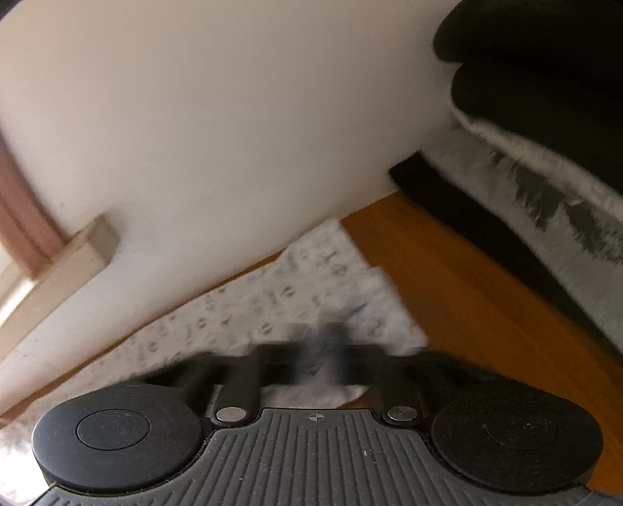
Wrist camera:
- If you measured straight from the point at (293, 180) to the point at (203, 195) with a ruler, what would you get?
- 7.4 cm.
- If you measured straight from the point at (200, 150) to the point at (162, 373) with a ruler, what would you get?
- 17.1 cm.
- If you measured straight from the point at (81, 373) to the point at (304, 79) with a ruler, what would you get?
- 38.0 cm.
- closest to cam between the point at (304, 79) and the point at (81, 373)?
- The point at (304, 79).
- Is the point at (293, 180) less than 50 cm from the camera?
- Yes.
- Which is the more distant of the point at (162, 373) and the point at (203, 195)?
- The point at (203, 195).
